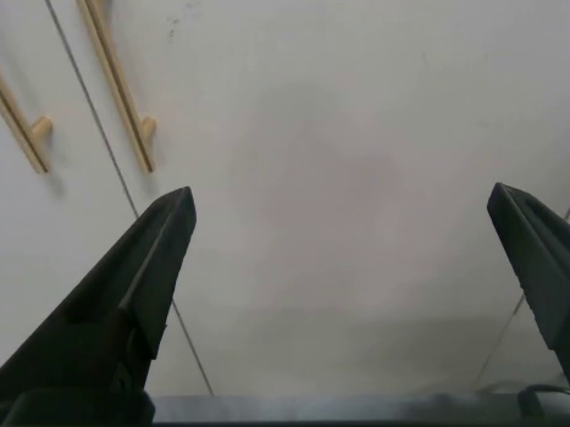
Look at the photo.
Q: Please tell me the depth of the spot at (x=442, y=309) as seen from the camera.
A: approximately 46.6 cm
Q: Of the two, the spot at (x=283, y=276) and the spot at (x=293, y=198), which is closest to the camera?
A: the spot at (x=293, y=198)
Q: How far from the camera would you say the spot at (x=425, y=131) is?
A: approximately 30.5 cm
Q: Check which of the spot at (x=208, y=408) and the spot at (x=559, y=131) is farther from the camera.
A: the spot at (x=208, y=408)
